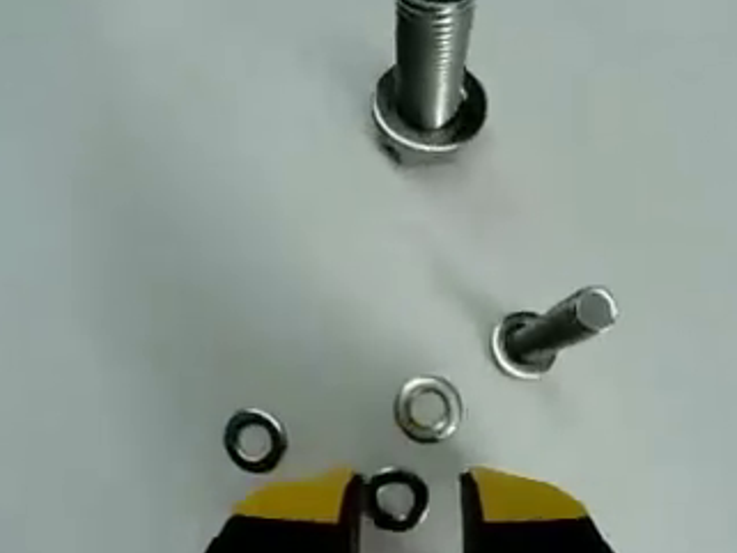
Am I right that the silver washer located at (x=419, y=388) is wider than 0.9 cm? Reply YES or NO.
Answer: YES
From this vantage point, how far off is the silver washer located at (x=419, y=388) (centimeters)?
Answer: The camera is 13.9 cm from the silver washer located at (x=419, y=388).
